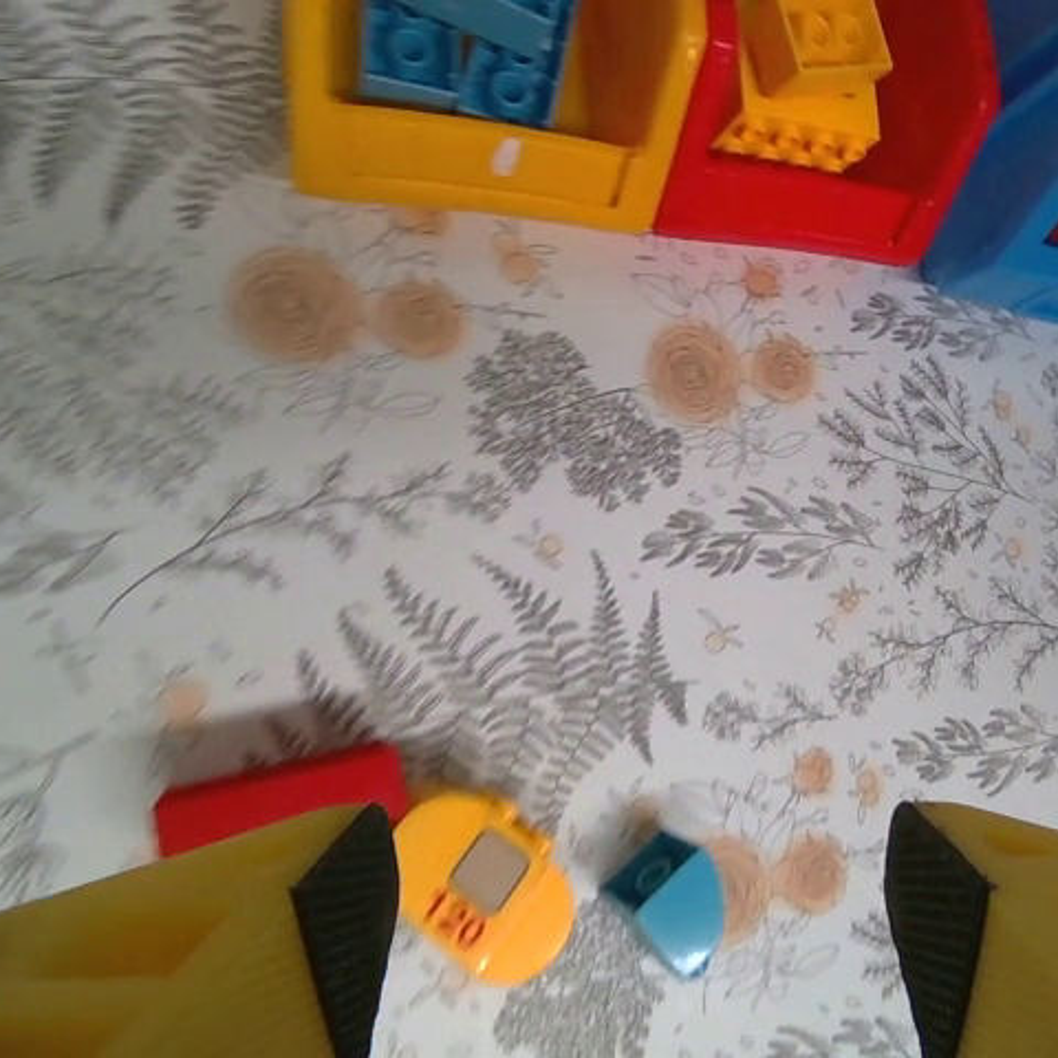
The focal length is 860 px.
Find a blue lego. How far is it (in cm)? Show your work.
Position in the image: (668, 891)
Opposite edges: (634, 855), (719, 941)
Size in the image = sqrt((719 - 634)^2 + (941 - 855)^2) = 121 px
True size ≈ 4.0 cm
Depth = focal length * true size / size in the image = 860 * 4.0 / 121 = 28.4 cm
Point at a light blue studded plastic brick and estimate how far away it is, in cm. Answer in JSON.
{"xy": [521, 34], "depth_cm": 28.2}
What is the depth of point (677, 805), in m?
0.310
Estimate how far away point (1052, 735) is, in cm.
38.5
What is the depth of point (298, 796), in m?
0.234
